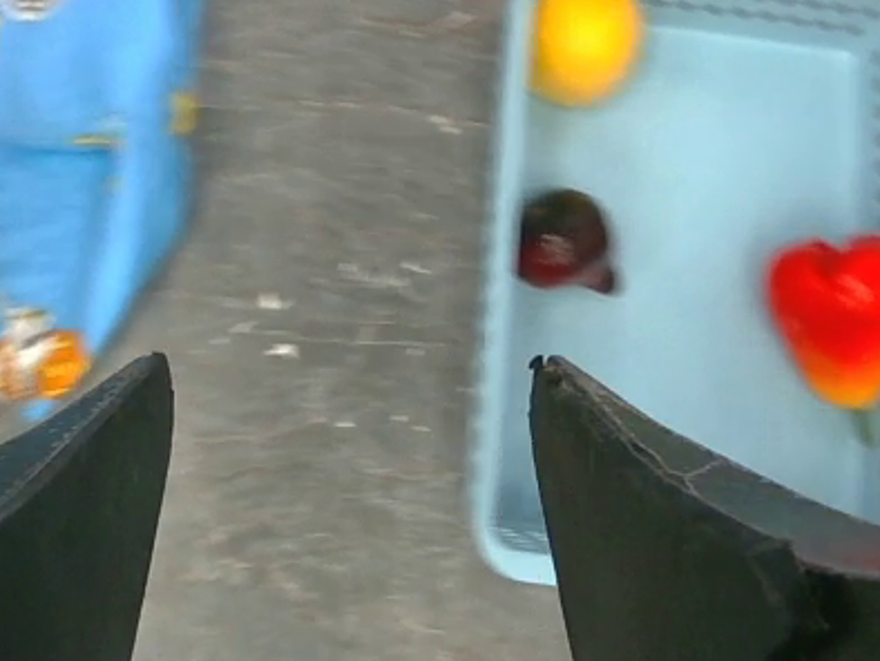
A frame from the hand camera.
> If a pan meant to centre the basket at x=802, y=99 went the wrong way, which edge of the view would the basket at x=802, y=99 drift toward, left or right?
right
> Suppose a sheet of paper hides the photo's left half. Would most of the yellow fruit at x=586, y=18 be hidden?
no
